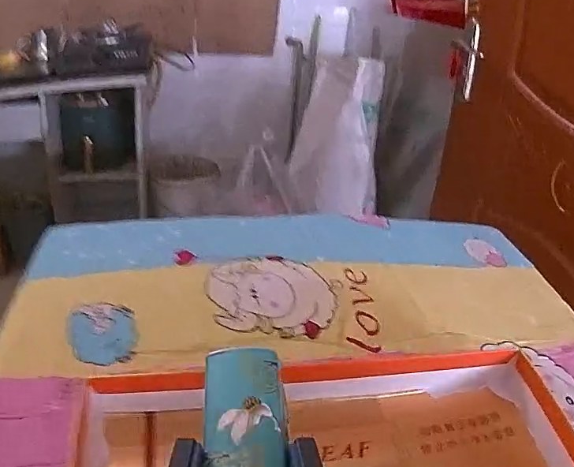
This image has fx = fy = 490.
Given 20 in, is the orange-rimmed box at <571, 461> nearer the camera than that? Yes
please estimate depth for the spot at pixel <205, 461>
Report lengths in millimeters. I'd estimate 107 mm.
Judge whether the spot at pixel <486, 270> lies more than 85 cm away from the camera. No
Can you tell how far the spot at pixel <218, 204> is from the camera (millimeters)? Around 1820 mm.
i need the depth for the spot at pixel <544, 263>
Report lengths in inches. Looks like 30.4 in.
